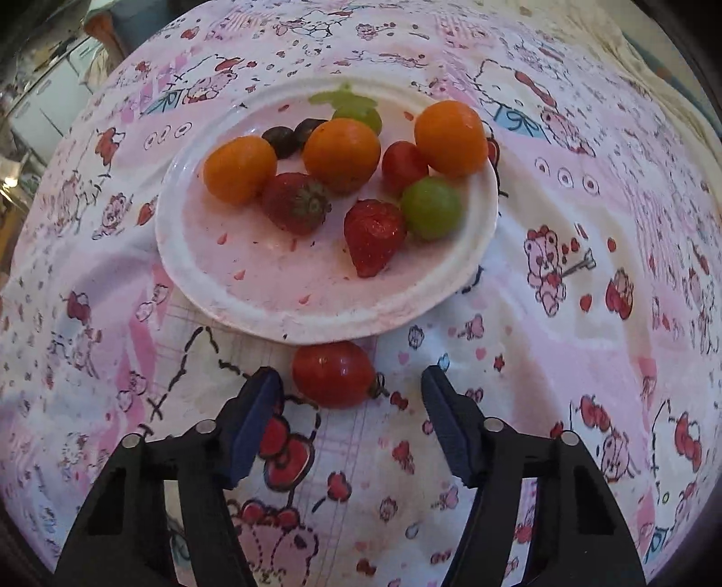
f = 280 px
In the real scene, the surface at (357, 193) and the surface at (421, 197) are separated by 46 mm, point to point.
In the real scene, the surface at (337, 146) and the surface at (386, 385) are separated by 118 mm, point to point.
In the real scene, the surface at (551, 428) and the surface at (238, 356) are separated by 153 mm, point to point.
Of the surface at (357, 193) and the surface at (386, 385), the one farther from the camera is the surface at (357, 193).
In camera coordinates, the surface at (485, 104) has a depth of 158 mm.
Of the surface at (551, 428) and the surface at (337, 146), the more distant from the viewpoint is the surface at (337, 146).
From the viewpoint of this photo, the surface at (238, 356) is 126 mm away.
